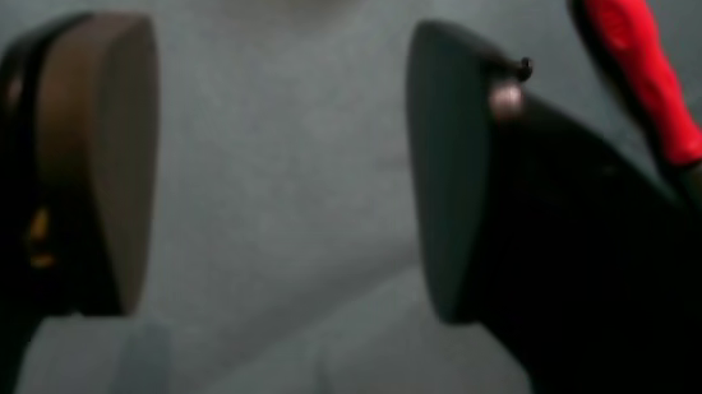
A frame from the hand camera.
[request] Relative to the camera, is pixel [24, 78] farther off than the red-handled screwdriver located at [646, 69]? Yes or no?
[reply] No
[request] What's the straight distance from pixel [465, 241] over to the red-handled screwdriver located at [646, 69]? No need to be exact.
[reply] About 22 cm
[request] How much farther into the scene does pixel [305, 54] lie than pixel [595, 174]? No need to be exact.
[reply] About 14 cm
[request] Pick the farther one: pixel [465, 241] or pixel [181, 96].
[reply] Pixel [181, 96]
[request] the depth at pixel [323, 179]? No need to be exact.
[reply] About 22 cm
[request] From pixel [323, 179], how far is pixel [181, 96]? No need to be exact.
[reply] About 5 cm
[request] What's the distance to pixel [59, 390] from the camera position? No need to be exact.
[reply] About 19 cm
